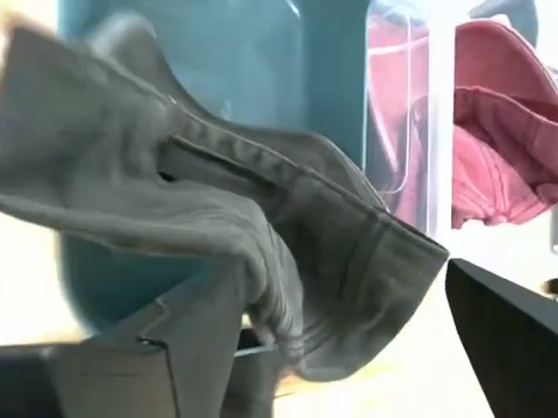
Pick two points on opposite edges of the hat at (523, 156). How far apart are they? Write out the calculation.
Actual span ≈ 15.6 cm
Edges: (523, 222), (525, 40)
Apparent span = √((525 − 523)² + (222 − 40)²) = 182 px
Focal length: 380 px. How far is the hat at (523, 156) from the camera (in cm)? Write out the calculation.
Depth = focal length × actual span ÷ apparent span = 380 × 15.6 ÷ 182 = 32.6 cm
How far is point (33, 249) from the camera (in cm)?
23.4
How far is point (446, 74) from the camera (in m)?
0.21
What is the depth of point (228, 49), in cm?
28.8
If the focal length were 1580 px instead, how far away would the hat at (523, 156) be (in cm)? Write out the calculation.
Depth = focal length × actual span ÷ apparent span = 1580 × 15.6 ÷ 182 = 135.4 cm
